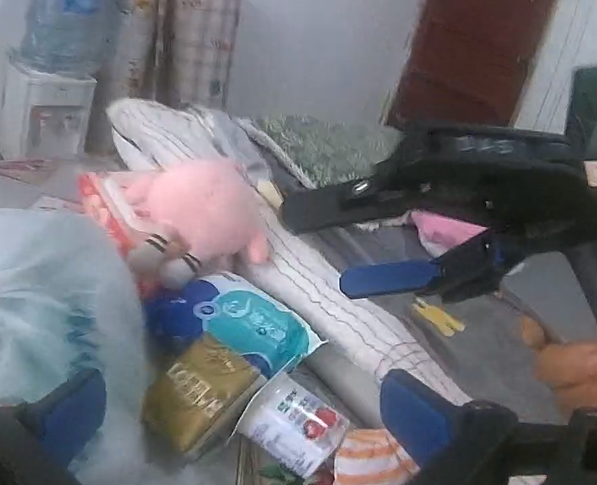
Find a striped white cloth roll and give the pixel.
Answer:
(327, 298)

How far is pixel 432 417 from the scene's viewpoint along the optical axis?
4.20 inches

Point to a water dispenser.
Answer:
(47,120)

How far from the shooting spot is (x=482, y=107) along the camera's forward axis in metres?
2.465

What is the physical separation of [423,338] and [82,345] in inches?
11.44

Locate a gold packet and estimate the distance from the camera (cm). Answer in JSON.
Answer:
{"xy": [204, 393], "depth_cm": 32.2}

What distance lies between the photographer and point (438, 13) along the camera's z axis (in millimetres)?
2532

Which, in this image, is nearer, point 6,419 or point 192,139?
point 6,419

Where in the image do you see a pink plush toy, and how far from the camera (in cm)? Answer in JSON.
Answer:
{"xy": [211, 209], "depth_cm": 41.5}

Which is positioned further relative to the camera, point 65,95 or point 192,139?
point 65,95

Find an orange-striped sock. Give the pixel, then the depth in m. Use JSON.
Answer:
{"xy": [374, 458], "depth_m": 0.303}

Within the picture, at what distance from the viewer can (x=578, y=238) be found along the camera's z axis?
0.202 metres

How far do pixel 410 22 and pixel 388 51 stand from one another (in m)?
0.235

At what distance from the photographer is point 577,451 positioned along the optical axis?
0.075 metres

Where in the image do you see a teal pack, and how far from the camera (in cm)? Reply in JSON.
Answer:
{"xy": [252, 325], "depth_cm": 37.5}

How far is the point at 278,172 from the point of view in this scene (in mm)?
677

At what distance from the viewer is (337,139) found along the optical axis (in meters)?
0.771

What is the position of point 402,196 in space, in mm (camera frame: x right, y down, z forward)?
(41, -18, 197)

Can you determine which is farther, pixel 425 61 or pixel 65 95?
pixel 425 61

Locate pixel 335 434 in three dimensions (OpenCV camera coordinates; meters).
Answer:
(0.027, 0.128, 0.325)

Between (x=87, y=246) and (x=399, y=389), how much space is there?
23.9 centimetres

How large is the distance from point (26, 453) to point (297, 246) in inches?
16.18

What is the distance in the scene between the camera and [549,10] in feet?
6.951
